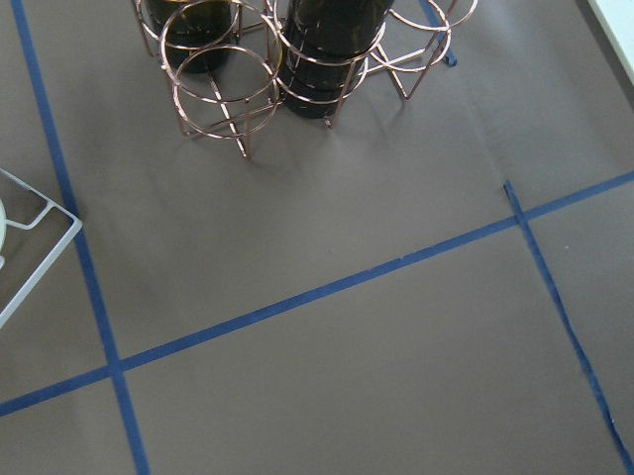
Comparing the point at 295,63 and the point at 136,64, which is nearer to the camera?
the point at 295,63

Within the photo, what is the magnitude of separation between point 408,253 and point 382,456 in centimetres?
18.1

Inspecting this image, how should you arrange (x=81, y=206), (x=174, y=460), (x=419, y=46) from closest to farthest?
(x=174, y=460) → (x=81, y=206) → (x=419, y=46)

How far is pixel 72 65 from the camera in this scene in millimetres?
432

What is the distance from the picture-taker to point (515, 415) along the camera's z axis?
1.377 feet

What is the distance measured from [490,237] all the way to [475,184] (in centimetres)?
5.6

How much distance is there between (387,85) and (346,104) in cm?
5.1

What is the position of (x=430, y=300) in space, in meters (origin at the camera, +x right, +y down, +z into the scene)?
(0.106, 0.056, 0.432)

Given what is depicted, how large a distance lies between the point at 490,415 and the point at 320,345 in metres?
0.167

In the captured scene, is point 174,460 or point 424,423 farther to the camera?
point 424,423

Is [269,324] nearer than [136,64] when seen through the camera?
Yes

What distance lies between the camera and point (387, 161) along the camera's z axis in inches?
17.98

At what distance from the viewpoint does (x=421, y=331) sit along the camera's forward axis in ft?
1.393

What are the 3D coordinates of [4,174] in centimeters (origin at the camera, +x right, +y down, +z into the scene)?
(-27.1, -5.7, 39.7)

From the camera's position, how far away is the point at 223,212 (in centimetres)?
42.2

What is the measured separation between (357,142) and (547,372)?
0.933 feet

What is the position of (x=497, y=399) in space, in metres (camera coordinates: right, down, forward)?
(0.165, 0.145, 0.421)

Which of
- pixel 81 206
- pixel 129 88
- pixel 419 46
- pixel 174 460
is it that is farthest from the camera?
pixel 419 46

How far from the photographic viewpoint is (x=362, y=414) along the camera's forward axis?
40.1cm

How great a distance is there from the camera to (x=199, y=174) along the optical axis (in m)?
0.427

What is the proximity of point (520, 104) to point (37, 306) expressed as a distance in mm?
506

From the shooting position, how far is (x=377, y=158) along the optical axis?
456 mm

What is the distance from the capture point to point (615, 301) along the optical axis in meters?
0.459
